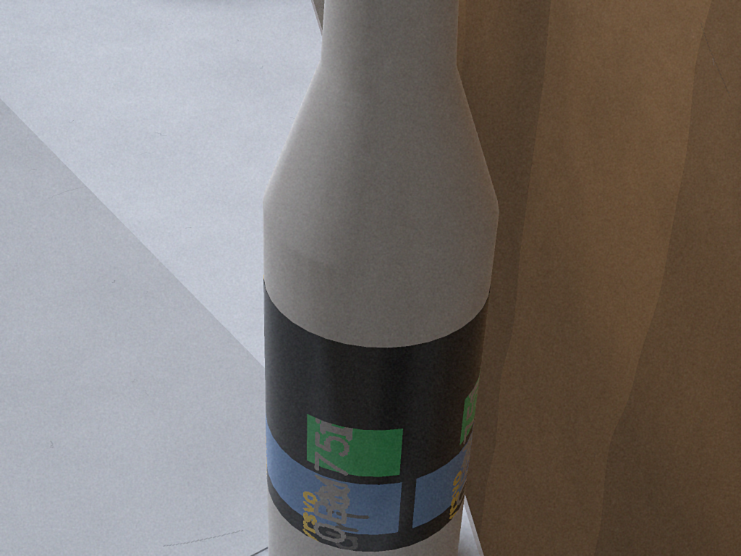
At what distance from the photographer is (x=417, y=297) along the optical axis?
0.970ft

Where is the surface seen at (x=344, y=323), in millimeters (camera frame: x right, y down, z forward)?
(-6, 11, 300)

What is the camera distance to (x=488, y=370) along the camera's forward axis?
3.020 ft

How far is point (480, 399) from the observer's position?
37.46 inches

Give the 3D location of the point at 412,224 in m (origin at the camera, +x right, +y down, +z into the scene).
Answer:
(0.010, -0.012, 0.287)

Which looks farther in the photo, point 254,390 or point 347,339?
point 254,390

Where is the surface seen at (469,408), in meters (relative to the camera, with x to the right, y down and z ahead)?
(0.027, 0.036, 0.337)

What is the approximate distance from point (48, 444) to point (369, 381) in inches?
6.68

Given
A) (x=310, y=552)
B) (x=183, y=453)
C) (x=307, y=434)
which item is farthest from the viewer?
(x=183, y=453)

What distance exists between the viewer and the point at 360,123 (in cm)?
28.0

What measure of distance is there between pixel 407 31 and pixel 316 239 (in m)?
0.054

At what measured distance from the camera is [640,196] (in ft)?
1.965

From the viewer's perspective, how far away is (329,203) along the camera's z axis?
28.8 centimetres

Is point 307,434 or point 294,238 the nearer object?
point 294,238

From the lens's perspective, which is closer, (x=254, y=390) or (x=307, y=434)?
(x=307, y=434)

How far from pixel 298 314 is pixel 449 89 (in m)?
0.068

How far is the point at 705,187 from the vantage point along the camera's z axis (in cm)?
52.5

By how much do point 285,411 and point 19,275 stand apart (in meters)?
0.220

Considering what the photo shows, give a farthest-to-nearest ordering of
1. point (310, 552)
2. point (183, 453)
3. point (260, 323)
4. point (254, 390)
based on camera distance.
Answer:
point (260, 323) → point (254, 390) → point (183, 453) → point (310, 552)

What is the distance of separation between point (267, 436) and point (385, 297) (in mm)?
79

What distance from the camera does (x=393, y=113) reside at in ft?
0.913

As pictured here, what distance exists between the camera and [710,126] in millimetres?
516

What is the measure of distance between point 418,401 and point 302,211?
0.198 feet
